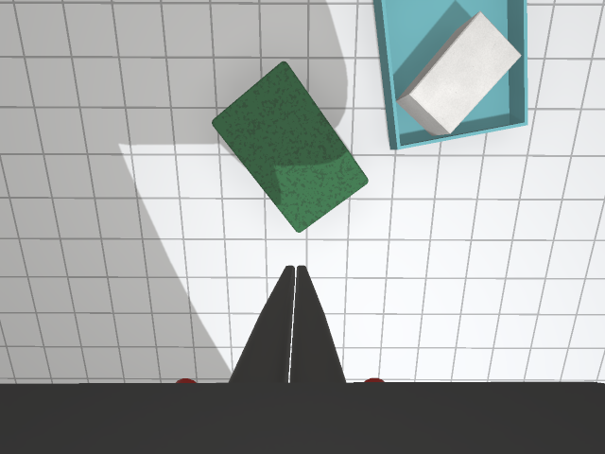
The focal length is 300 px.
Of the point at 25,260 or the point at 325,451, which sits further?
the point at 25,260

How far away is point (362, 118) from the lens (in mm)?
226

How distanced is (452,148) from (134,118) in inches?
9.42

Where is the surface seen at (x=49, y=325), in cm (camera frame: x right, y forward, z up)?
(-22.3, 26.8, -8.7)

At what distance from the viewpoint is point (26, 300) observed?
262 mm

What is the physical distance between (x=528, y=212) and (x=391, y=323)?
5.60 inches

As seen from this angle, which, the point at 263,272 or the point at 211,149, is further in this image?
the point at 263,272

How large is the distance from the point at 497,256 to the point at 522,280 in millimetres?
32

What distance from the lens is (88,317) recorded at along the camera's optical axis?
10.48 inches

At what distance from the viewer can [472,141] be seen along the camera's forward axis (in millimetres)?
230

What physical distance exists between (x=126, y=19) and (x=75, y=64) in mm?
50

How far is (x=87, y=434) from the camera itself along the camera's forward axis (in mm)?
40

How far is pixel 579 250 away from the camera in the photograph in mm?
251

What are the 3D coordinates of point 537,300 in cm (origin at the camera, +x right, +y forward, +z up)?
(20.2, 26.2, -6.3)

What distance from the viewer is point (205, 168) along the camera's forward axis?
235 millimetres

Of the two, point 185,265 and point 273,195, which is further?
point 185,265

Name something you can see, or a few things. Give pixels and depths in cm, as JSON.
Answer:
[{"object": "sponge", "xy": [290, 148], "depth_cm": 20.1}, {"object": "tray", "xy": [423, 42], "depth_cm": 21.1}, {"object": "block", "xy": [458, 76], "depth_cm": 18.8}]

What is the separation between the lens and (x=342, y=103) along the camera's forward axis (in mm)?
224
